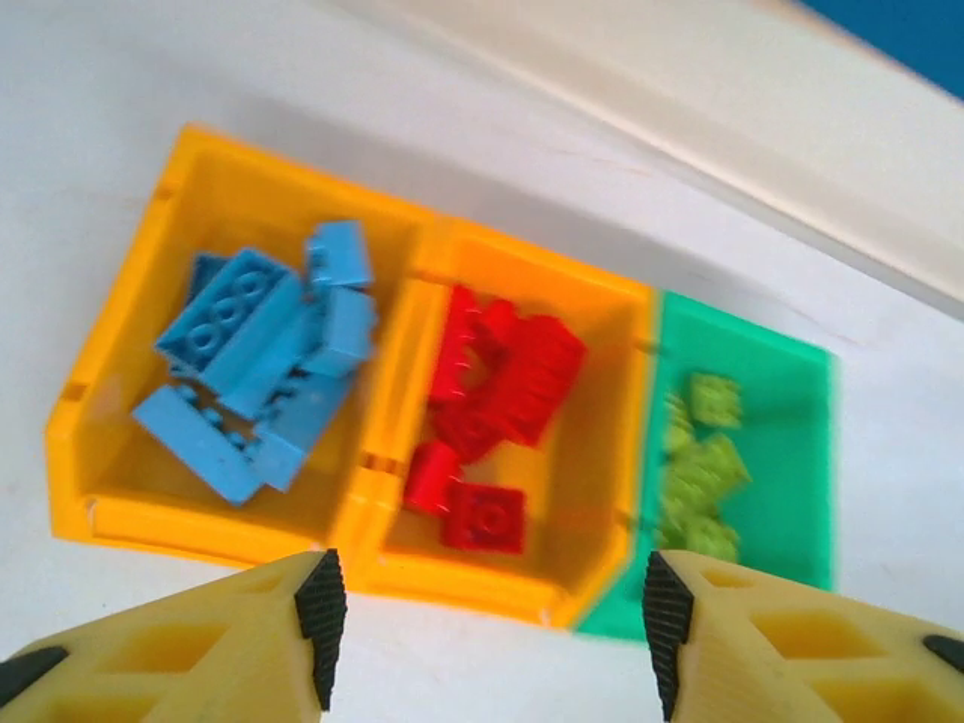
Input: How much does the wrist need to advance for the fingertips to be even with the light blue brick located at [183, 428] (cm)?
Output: 15.5 cm
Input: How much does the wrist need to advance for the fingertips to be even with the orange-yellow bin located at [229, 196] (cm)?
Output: 21.9 cm
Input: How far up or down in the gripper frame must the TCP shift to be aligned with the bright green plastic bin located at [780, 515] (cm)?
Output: 15.2 cm down
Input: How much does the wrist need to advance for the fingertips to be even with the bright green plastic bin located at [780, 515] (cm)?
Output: 19.5 cm
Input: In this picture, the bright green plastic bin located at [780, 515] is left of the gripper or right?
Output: right
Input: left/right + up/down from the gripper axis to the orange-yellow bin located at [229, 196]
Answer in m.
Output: 0.125 m to the left / 0.020 m up
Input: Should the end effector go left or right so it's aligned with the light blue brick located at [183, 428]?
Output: left
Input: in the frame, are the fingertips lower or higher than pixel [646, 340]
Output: lower
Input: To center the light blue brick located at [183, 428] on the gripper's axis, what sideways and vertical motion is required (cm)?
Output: 13.7 cm to the left / 7.0 cm down
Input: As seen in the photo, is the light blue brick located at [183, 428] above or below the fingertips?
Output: above
